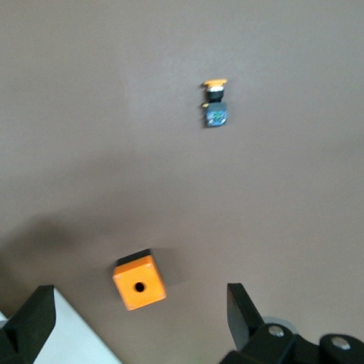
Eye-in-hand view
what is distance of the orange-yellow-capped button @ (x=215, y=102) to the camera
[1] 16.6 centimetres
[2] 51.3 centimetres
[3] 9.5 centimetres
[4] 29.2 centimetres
2
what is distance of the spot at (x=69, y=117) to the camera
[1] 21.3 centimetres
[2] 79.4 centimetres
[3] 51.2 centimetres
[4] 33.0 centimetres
3
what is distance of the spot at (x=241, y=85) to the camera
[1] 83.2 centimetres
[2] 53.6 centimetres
2
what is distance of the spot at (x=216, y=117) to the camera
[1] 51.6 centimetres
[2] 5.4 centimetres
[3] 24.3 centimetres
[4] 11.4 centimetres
1
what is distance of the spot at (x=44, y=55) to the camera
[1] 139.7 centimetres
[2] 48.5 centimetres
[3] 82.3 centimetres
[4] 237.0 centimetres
2
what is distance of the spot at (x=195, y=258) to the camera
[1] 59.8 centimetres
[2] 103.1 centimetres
1
